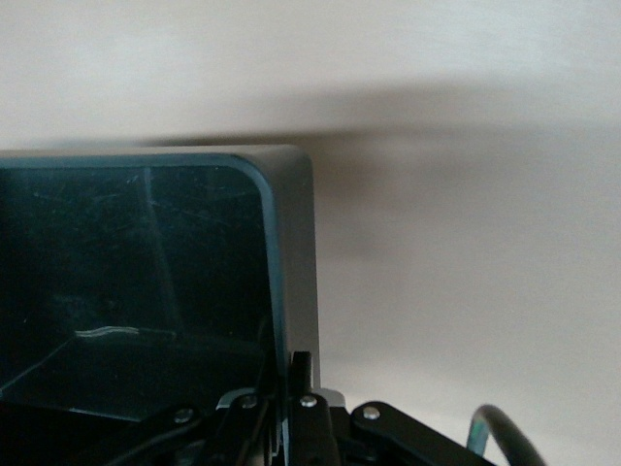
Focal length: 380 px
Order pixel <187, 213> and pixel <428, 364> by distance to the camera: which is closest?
pixel <187, 213>
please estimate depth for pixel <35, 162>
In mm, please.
157 mm
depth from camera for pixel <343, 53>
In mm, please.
263 mm
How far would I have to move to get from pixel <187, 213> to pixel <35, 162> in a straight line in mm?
88 mm
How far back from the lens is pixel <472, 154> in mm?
260 mm
